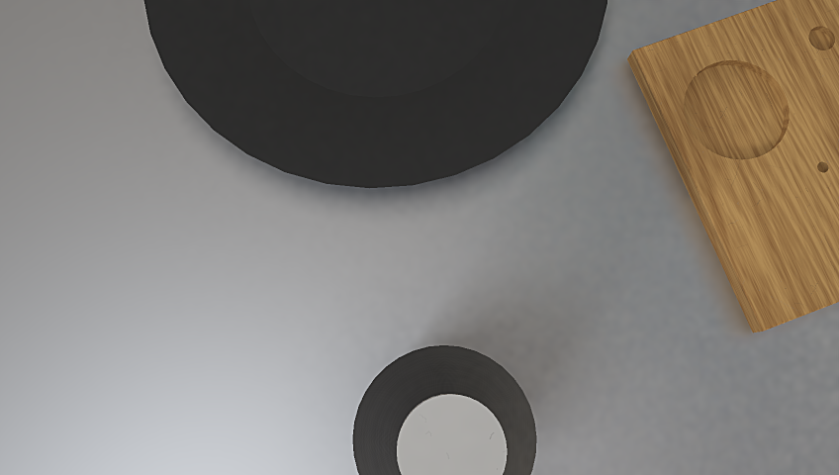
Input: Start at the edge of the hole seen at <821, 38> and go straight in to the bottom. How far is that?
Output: About 0.005 m
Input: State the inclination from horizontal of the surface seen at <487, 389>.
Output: About 61 degrees
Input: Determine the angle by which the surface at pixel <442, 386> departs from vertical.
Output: About 29 degrees
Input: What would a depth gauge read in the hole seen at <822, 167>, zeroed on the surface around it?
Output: About 0.004 m
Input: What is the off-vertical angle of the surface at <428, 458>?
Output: About 90 degrees
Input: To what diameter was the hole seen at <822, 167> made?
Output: About 0.006 m
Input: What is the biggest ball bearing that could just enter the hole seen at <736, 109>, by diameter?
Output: About 0.055 m
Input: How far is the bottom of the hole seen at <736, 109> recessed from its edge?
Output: About 0.006 m
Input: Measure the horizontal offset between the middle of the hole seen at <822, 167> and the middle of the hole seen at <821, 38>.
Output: About 0.072 m
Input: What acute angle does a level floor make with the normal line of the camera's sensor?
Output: About 78 degrees
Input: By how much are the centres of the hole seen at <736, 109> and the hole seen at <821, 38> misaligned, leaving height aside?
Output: About 0.063 m
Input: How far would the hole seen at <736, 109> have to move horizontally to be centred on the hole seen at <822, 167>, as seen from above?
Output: About 0.052 m
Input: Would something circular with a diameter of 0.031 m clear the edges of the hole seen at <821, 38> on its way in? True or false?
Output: False
